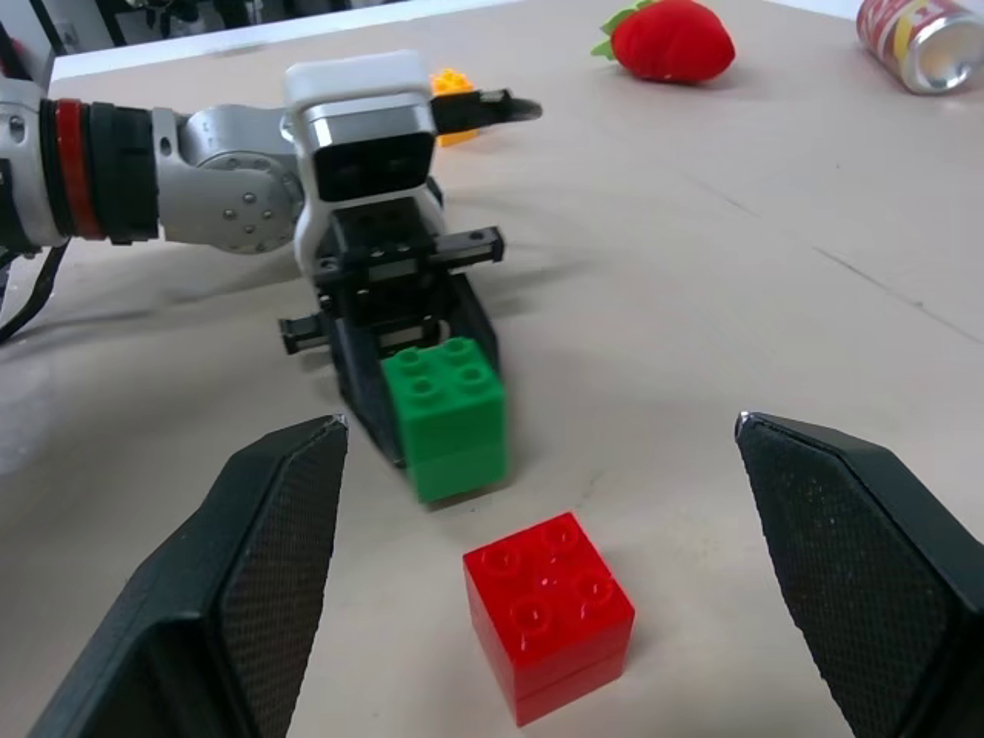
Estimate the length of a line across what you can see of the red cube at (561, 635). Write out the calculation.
Actual span ≈ 4.4 cm
Edges: (516, 532), (587, 694)
Apparent span = √((587 − 516)² + (694 − 532)²) = 177 px
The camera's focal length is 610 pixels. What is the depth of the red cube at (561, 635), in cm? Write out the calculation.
Distance = focal length × actual span / apparent span = 610 × 4.4 / 177 = 15.2 cm
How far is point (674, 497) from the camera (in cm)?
20.1
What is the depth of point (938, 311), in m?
0.264
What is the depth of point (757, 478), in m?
0.096
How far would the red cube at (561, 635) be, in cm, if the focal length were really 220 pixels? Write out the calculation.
Distance = focal length × actual span / apparent span = 220 × 4.4 / 177 = 5.5 cm
